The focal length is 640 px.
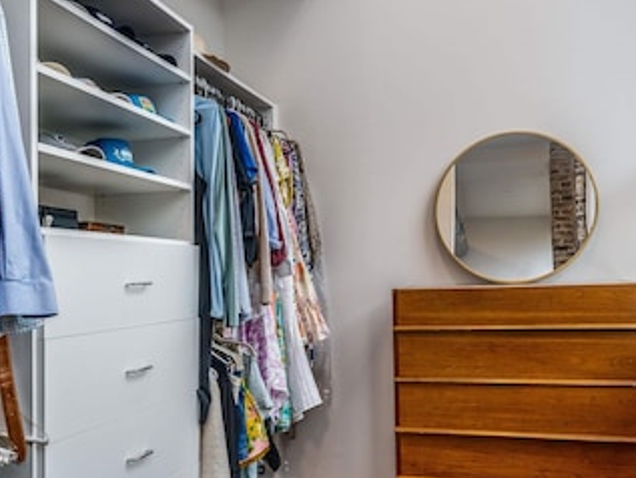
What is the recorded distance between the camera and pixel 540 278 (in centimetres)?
258

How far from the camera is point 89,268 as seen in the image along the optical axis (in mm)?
1459

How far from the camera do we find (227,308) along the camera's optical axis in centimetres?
204

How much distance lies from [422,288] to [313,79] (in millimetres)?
1107

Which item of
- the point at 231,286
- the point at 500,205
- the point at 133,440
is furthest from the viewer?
the point at 500,205

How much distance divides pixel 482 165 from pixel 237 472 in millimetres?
1562

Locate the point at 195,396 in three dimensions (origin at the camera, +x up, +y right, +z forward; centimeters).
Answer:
(-49, -38, 194)

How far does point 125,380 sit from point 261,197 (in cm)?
85

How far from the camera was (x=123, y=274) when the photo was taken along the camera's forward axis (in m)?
1.58

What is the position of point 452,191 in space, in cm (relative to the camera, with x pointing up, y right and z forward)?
(19, 56, 273)

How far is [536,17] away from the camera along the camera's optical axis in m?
2.72

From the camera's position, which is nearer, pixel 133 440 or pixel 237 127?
pixel 133 440

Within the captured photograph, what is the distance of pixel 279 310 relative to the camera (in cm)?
240

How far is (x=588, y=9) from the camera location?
2.66 meters

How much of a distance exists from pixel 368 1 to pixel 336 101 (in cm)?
45

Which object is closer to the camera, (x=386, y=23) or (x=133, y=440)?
(x=133, y=440)

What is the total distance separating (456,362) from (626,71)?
134cm

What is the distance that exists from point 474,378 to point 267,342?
2.47ft

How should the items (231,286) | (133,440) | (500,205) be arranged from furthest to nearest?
1. (500,205)
2. (231,286)
3. (133,440)

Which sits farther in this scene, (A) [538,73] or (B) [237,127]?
(A) [538,73]

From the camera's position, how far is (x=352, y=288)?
2.84 metres

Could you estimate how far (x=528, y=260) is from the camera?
2.60 meters

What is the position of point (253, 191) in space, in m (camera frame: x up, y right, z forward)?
(0.15, -0.22, 2.20)
